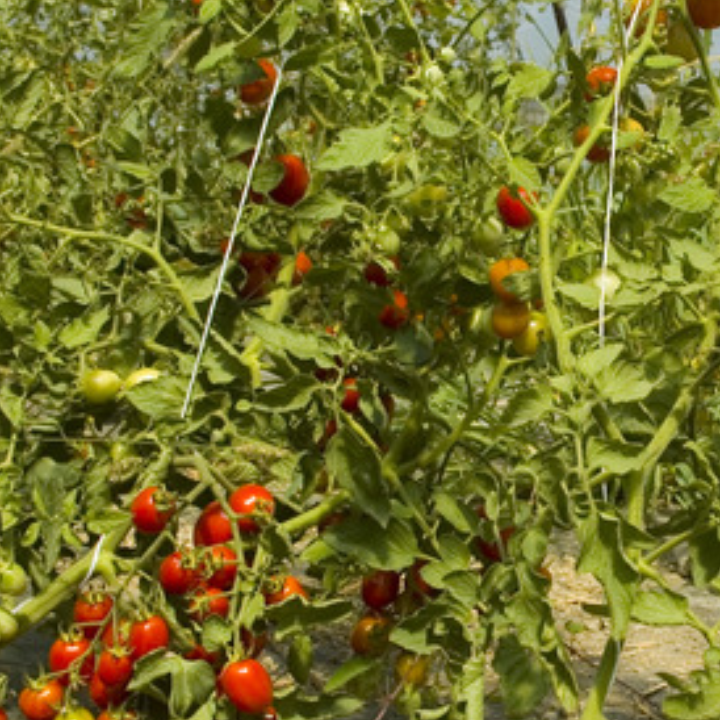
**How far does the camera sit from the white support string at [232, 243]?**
roughly 1.5 m

